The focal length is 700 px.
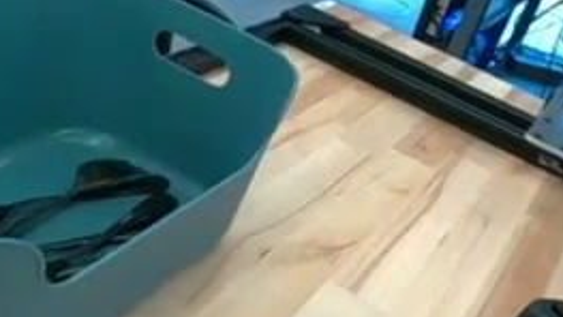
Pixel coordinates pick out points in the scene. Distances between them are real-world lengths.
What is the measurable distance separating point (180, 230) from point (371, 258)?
0.172 meters

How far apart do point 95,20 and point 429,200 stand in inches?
11.53

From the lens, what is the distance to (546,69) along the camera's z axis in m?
2.850

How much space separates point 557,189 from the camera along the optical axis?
0.652 m

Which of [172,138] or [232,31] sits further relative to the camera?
[172,138]

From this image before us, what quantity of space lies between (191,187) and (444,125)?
0.320 meters

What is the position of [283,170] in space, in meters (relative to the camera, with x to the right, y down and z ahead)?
(0.002, 0.011, 0.556)

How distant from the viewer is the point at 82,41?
48.0 cm

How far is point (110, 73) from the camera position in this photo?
0.493 metres

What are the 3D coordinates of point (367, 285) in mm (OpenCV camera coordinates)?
(57, 86, 457)

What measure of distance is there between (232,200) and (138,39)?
14.2cm

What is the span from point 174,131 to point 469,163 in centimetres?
29.7

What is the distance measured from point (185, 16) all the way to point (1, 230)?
6.96 inches

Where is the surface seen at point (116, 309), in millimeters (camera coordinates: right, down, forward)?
(-86, 79, 356)

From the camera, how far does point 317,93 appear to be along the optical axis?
27.25 inches

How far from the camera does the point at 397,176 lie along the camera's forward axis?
59.2cm

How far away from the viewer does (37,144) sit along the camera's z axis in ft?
1.586

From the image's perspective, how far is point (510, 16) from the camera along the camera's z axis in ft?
8.855

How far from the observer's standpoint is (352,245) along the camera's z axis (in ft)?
1.619
